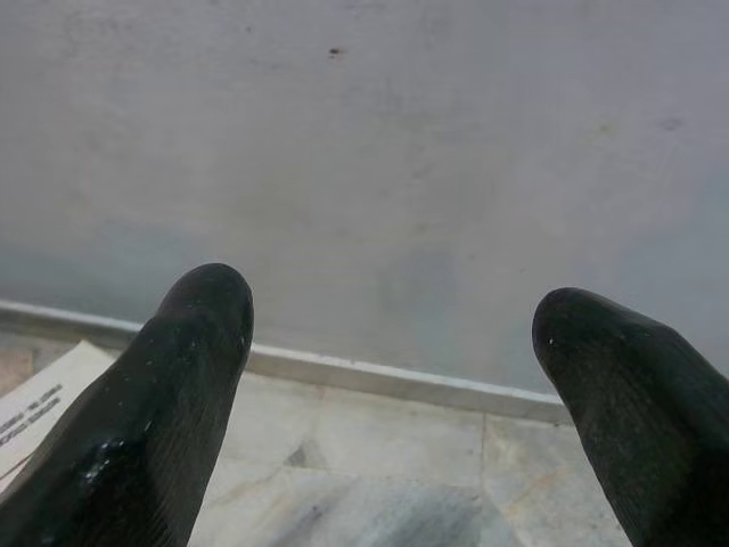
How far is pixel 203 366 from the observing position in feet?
0.233

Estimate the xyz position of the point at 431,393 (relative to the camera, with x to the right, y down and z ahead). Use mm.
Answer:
(129, 253, 974)

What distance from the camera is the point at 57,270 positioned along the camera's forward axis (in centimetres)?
78.9

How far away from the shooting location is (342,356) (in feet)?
2.984

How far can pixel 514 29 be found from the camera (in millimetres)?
487

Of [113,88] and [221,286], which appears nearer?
[221,286]

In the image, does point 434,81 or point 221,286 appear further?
point 434,81

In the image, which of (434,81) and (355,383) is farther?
(355,383)

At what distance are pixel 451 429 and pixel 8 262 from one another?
0.882 metres

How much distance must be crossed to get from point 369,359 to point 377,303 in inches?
6.54

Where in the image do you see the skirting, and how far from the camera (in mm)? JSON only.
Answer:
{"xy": [376, 377], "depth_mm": 937}

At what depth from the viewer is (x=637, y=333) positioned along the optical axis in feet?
0.246

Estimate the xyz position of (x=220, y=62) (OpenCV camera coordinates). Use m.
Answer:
(-0.171, -0.241, 0.526)

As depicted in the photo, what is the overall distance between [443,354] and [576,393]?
2.719 ft

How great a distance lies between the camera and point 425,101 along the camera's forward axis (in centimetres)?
54.9

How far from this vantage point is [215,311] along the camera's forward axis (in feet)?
0.264

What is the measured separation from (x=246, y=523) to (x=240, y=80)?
27.25 inches

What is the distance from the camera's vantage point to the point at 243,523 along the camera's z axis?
774 millimetres
